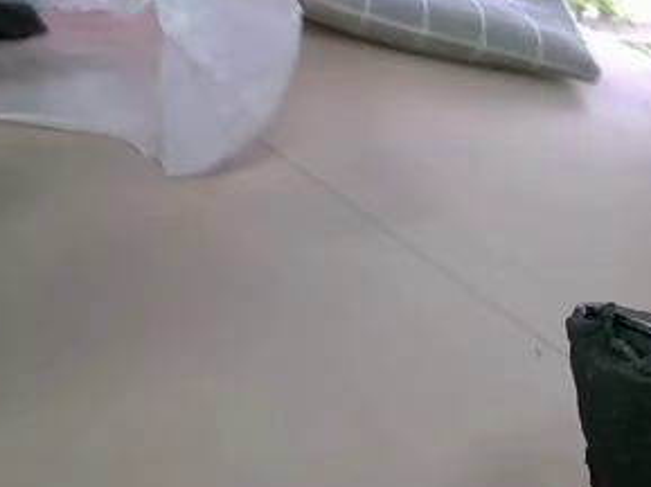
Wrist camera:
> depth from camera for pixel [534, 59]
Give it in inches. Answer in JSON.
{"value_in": 24.0}
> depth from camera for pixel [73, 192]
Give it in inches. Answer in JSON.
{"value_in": 12.9}
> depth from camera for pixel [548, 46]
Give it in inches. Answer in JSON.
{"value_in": 23.9}
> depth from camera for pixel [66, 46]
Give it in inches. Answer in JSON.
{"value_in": 16.7}
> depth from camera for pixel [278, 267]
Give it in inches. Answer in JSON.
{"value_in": 12.8}
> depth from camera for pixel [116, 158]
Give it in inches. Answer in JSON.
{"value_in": 13.9}
